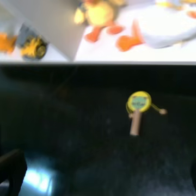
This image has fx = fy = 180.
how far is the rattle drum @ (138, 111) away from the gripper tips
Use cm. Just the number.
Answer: 30.4
